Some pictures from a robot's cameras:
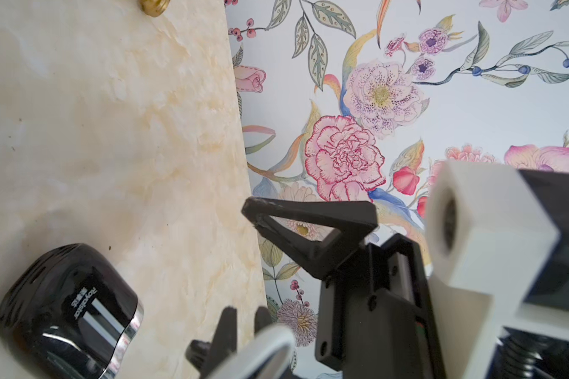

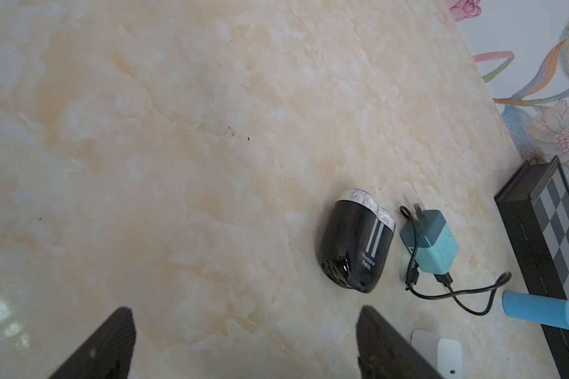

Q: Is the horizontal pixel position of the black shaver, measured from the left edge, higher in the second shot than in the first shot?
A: Yes.
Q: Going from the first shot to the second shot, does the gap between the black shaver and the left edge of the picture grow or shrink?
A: Grow.
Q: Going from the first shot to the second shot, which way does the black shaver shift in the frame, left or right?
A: Right.
